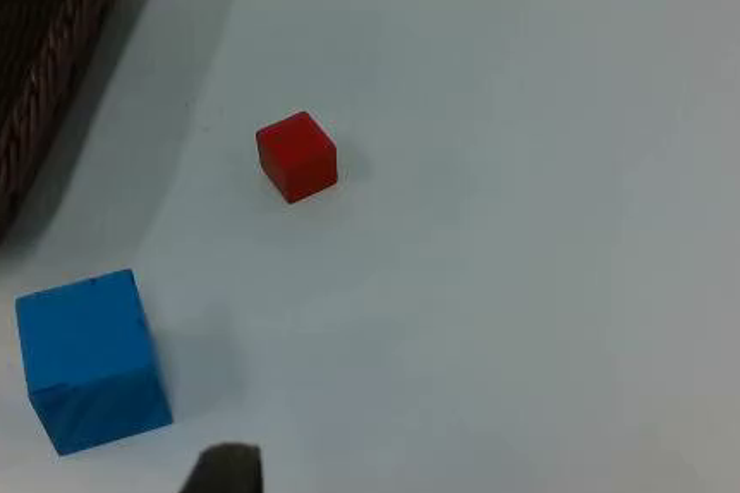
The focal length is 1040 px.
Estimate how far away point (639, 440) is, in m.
0.424
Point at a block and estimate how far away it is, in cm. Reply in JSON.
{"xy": [86, 340], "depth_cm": 41.1}
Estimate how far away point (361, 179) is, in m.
0.526
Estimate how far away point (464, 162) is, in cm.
53.0
